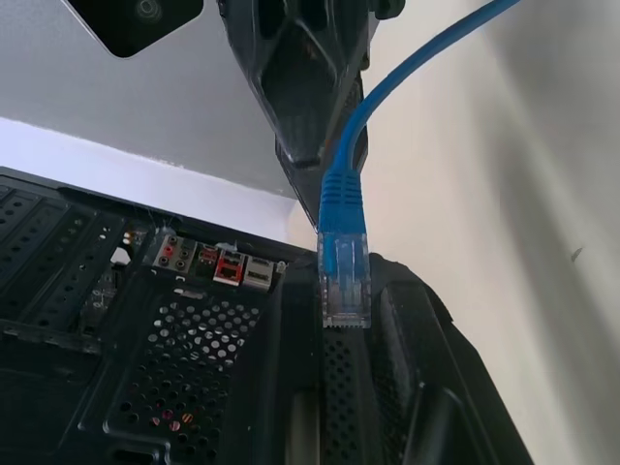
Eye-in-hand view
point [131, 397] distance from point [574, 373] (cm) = 20.3
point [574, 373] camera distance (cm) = 13.6
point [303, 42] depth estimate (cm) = 8.6
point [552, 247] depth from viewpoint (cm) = 16.1
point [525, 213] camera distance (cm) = 18.1
